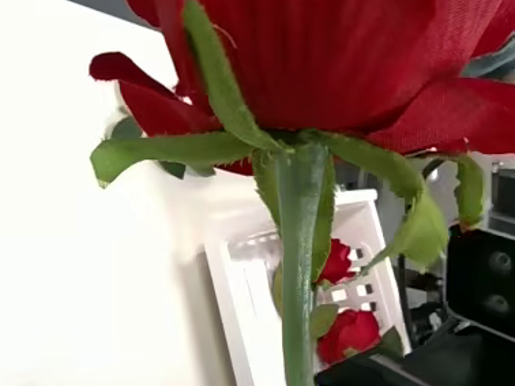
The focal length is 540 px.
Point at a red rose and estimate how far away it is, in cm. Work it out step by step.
Location: (350, 332)
Opposite edges: (317, 345), (377, 321)
Apparent size = sqrt((377 - 317)^2 + (345 - 321)^2) = 65 px
Physical size ≈ 8.4 cm
Depth = focal length * physical size / apparent size = 540 * 8.4 / 65 = 69.8 cm
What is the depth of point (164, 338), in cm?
49.5
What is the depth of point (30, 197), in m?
0.418
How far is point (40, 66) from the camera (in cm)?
46.4
